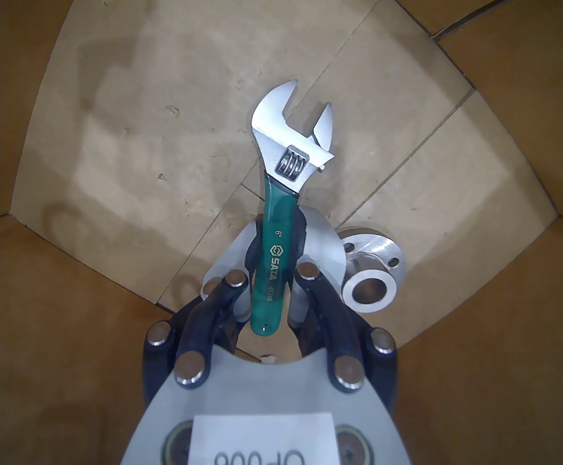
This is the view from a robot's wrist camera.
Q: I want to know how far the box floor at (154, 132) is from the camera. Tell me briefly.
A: The box floor at (154, 132) is at a depth of 0.103 meters.
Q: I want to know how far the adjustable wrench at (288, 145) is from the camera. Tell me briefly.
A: The adjustable wrench at (288, 145) is at a depth of 0.097 meters.
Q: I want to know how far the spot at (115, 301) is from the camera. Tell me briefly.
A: The spot at (115, 301) is at a depth of 0.133 meters.
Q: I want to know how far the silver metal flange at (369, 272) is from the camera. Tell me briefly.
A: The silver metal flange at (369, 272) is at a depth of 0.107 meters.
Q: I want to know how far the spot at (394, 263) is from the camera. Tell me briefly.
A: The spot at (394, 263) is at a depth of 0.121 meters.
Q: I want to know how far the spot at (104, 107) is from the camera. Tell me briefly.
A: The spot at (104, 107) is at a depth of 0.098 meters.
